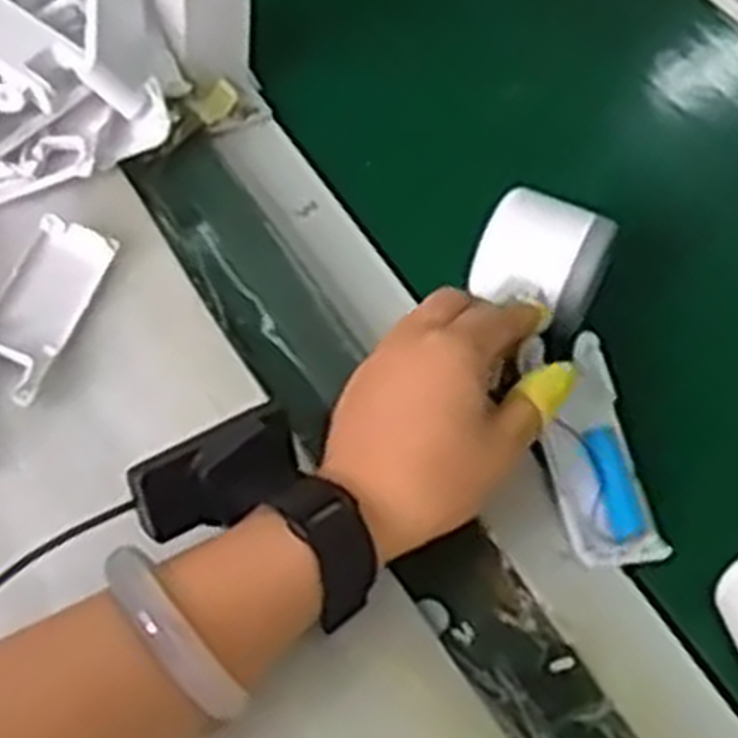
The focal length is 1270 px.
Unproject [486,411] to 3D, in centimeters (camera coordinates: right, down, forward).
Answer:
(4.4, 1.6, 49.5)

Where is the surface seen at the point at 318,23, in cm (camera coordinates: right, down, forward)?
(-3.3, -21.7, 80.2)

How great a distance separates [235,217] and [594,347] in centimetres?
19.2

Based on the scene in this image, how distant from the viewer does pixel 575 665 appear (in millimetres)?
509

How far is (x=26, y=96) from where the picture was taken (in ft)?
1.976

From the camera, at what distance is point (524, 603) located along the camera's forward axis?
52.4 cm

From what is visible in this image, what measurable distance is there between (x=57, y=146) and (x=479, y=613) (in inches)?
11.97

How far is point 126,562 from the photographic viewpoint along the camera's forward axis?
44.5 centimetres

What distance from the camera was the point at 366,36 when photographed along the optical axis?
2.617ft

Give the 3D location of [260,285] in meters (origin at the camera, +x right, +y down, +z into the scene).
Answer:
(-0.054, -0.041, 0.616)

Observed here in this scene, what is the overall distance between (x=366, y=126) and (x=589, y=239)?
175mm

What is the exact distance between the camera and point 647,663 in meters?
0.515

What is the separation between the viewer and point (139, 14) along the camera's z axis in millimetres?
678

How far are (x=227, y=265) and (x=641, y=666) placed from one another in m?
0.271

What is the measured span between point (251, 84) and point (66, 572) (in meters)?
0.321

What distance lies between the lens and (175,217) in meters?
0.651

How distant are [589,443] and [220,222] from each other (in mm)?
220

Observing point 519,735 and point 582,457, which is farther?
point 582,457

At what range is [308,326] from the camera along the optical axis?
1.963 feet
